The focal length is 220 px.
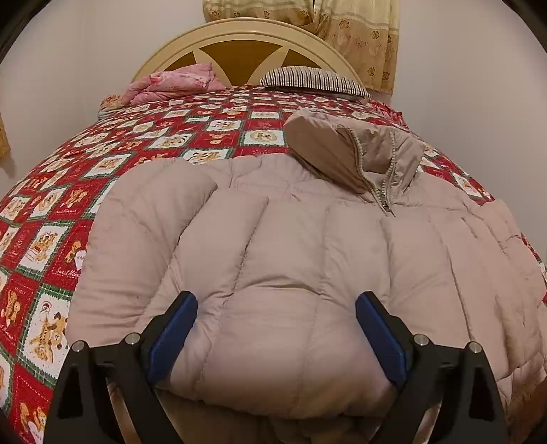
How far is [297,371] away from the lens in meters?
0.07

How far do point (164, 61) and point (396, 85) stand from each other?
1.78 meters

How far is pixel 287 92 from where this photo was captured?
1069 millimetres

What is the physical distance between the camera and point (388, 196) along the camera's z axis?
225 millimetres

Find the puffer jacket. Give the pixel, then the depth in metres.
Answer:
(308,258), 0.123 metres

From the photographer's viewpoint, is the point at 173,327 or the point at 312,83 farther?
the point at 312,83

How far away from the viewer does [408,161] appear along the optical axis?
23.1 centimetres

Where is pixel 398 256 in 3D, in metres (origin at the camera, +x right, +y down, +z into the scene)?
(0.081, 0.022, 0.124)

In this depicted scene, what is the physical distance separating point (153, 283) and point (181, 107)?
743 mm

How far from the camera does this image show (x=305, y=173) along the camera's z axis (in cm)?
24.3

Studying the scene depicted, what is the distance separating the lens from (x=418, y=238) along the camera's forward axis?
13.5 centimetres

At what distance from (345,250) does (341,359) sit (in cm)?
6.8

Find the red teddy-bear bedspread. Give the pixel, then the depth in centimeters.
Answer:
(139,138), 41.2 centimeters

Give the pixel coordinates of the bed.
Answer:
(40, 237)

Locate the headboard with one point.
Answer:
(237, 27)

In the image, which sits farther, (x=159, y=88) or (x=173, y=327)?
(x=159, y=88)

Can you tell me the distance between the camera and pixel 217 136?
39.2 cm

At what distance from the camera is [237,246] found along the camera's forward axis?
0.13 metres

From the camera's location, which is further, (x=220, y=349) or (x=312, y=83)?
(x=312, y=83)

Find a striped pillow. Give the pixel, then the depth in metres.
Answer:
(316,78), 1.009 metres

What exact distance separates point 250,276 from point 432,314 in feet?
0.35

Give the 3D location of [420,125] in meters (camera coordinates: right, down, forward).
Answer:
(1.308, -0.884, 1.494)
